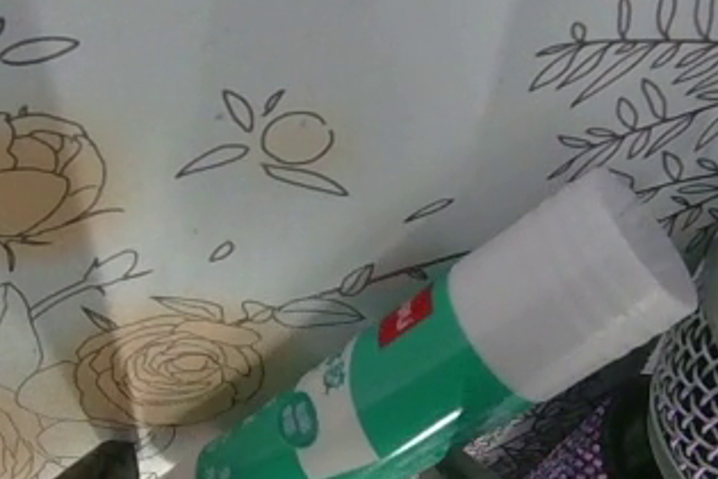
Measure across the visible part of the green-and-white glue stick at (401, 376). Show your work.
Physical span: about 1.8 cm
Endpoints: (368, 326), (449, 448)
Apparent span = sqrt((449 - 368)^2 + (448 - 326)^2) = 146 px
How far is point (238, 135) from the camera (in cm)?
10.5
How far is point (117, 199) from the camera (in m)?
0.109
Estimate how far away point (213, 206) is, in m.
0.112
